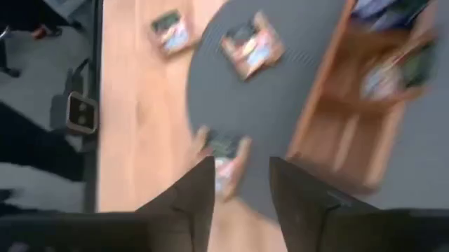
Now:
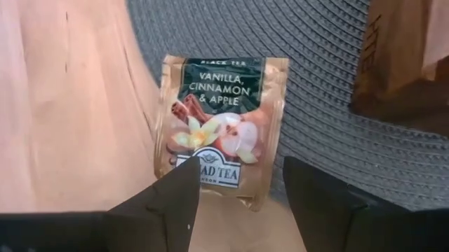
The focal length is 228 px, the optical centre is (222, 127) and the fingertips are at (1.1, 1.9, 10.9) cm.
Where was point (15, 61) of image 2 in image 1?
[132, 121]
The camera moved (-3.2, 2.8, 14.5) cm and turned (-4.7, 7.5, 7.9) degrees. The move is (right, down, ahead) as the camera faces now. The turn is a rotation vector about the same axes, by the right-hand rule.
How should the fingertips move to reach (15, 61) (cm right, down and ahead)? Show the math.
In image 1: (132, 121)
Lens distortion: small
Corrected for the turn = (132, 121) rotated by (4.7, -7.5, -7.9) degrees = (94, 117)
Parallax in x = 94 - 15 = 79 px
Pixels from centre = 94 - 222 = -128 px
Depth = (focal length * move right - pixels from centre * move ahead) / parallax = (228 * (-3.2) - (-128) * 14.5) / 79 = (-729.6 - (-1856)) / 79 = 1126.4 / 79 = 14.3 cm
Right of the camera = (x - centre x) * depth / focal length = (15 - 222) * 14.3 / 228 = -13.0 cm
Down from the camera = (y - centre y) * depth / focal length = (61 - 127) * 14.3 / 228 = -4.1 cm
Offset = (right, down, depth) - fingertips = (-13.0, -4.1, 14.3) - (1.1, 1.9, 10.9) = (-14.1, -6.0, 3.4) cm
Between the fingers? no
